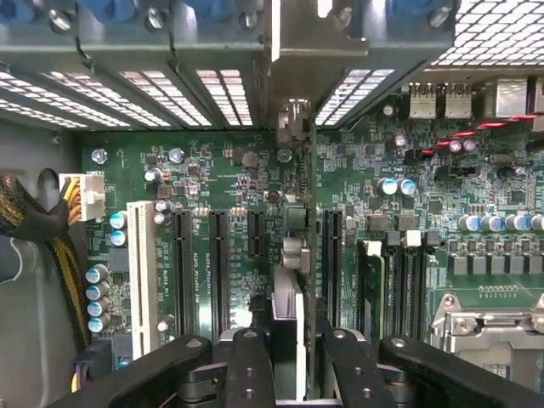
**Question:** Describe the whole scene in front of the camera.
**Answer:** The camera looks into a metal computer or server chassis with green circuit boards full of slots, capacitors and chips. A bundle of cables runs down the left side, and perforated metal panels sit along the top. A black gripper reaches in from the bottom centre.

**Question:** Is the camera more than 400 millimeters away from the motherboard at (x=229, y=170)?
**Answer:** nope

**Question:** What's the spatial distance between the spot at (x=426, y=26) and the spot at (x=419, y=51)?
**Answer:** about 5 millimeters

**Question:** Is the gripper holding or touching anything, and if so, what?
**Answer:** Possibly a small upright part between its jaws

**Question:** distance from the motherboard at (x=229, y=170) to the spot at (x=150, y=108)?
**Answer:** about 60 millimeters

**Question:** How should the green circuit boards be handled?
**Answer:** Handle them by the edges with static protection, and avoid pressing on the small components.

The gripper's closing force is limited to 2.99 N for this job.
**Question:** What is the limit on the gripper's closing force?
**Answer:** The closing force is limited to 2.99 N.

